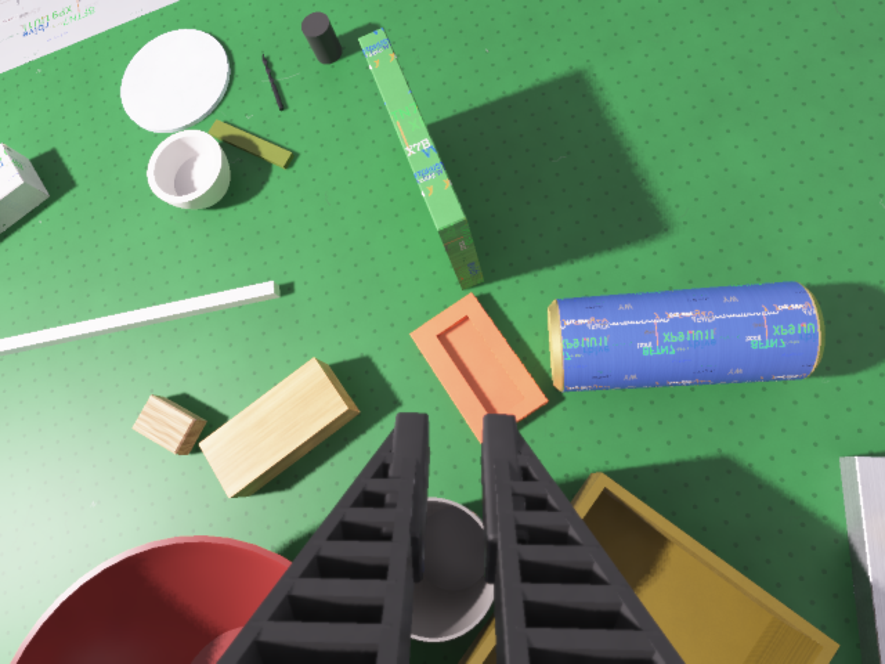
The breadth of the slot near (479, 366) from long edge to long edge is 24 mm.
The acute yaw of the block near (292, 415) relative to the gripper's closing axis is 37°.
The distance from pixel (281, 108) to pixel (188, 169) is 82 mm.
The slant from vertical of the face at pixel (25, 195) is 0°.
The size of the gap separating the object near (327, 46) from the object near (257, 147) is 75 mm.
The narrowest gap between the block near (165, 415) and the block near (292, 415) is 16 mm.
